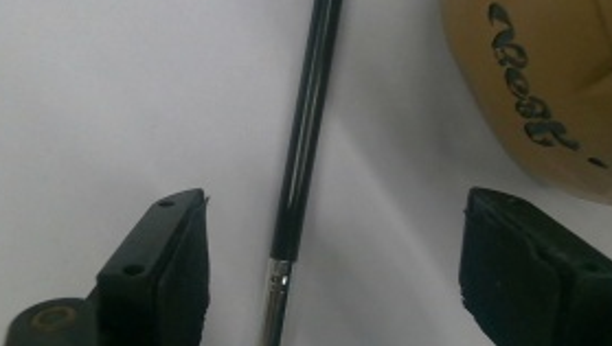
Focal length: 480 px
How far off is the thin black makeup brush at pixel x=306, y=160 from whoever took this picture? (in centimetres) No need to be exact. 13 cm.
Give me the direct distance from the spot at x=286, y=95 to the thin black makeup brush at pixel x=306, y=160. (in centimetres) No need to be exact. 2 cm.
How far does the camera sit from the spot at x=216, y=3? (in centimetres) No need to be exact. 13 cm.
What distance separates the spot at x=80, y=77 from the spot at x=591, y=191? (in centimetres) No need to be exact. 13 cm.
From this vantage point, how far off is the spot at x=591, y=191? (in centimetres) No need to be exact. 11 cm.
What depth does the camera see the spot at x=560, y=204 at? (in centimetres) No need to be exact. 14 cm.
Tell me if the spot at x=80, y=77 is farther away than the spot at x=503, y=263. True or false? True.
